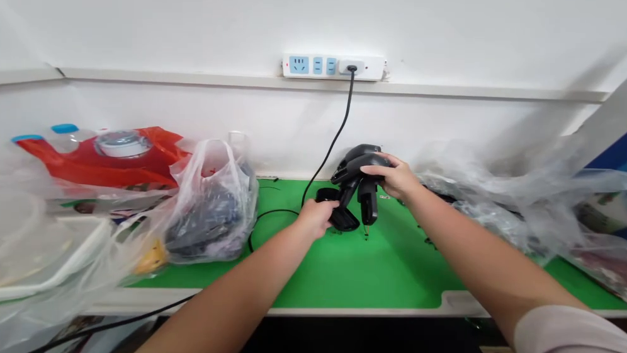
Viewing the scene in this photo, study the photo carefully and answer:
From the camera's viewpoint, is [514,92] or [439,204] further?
[514,92]

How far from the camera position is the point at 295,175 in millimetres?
581

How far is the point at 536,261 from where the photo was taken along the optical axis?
0.337 meters

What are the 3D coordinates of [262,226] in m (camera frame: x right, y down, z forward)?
(-0.105, 0.139, 0.449)

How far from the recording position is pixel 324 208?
38.2cm

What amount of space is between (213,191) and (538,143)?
2.430 feet

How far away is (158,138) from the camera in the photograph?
390mm

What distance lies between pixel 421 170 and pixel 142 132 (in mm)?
639

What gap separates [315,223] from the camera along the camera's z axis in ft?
1.177

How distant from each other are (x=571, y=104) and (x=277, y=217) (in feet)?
2.433

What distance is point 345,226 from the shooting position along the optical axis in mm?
397

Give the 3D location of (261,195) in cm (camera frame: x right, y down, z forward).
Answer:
(-13.2, 6.4, 53.7)

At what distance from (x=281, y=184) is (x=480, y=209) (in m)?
0.479

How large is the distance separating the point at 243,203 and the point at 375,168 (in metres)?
0.269

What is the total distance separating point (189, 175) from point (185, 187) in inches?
1.06

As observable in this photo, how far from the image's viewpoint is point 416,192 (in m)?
0.342

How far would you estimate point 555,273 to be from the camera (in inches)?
14.43

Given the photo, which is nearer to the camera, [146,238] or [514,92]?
[146,238]

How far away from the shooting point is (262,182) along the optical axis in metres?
0.591

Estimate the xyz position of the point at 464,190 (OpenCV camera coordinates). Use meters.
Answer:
(0.376, 0.046, 0.468)
